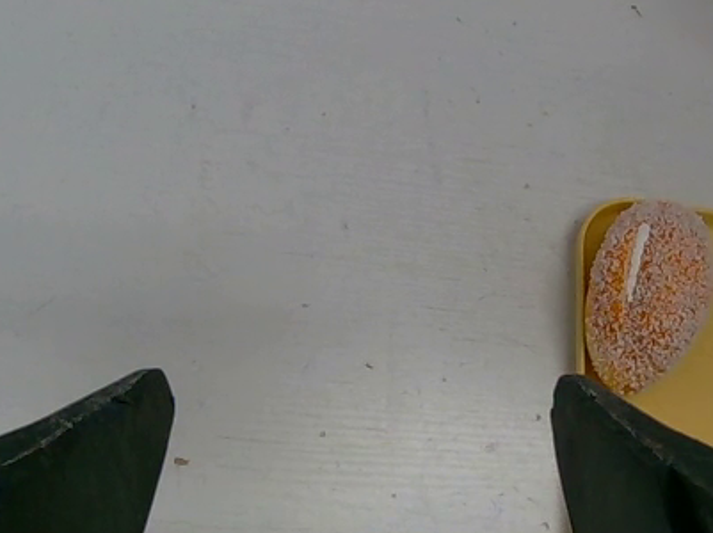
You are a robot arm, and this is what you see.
spatial distance the pinkish roll near (646,288) to pixel (548,96) (inches): 6
pixel (712,102) to pixel (386,128) straight line (inches): 9
distance from camera to the pinkish roll near (646,288) (inches): 14
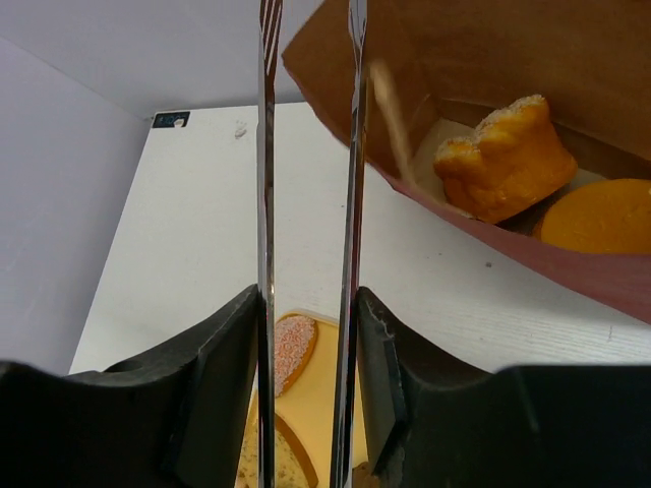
spatial distance pixel (378,290) to the bun near (600,218) (inches): 10
pixel (579,288) to pixel (634,65) straight line (inches): 7
distance from camera to pixel (139,280) (inches): 29
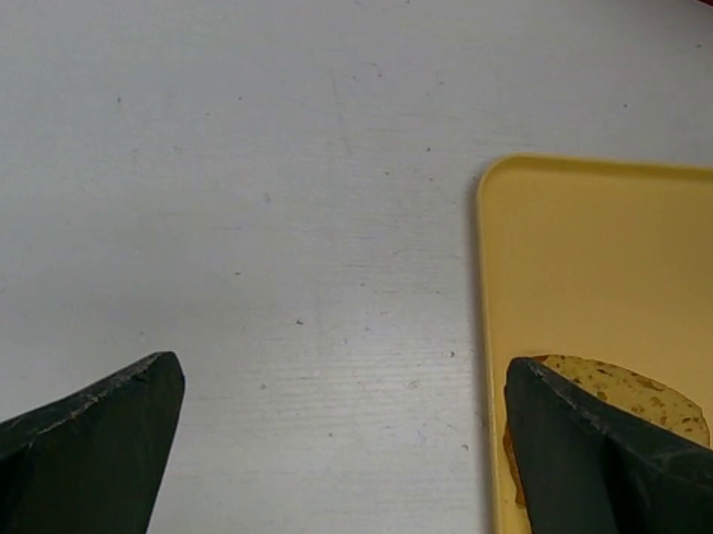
spatial distance the pinkish-tan roll near (630,391) to the tray near (645,252) (inches): 4
pixel (281,380) to pixel (166,421) straight line (inches): 8
distance from camera to the pinkish-tan roll near (630,391) (inches): 13
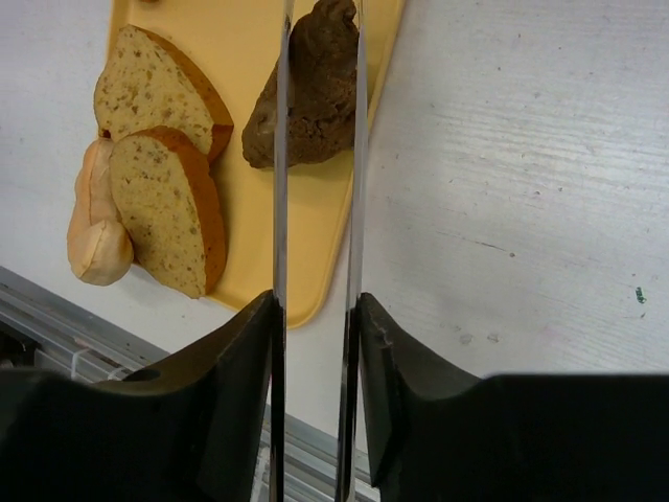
spatial distance pixel (235,481) to the croissant near (314,90) (inches): 6
pixel (464,98) to pixel (169,278) straight line (inches): 9
distance from camera to the croissant near (314,90) (inches): 7
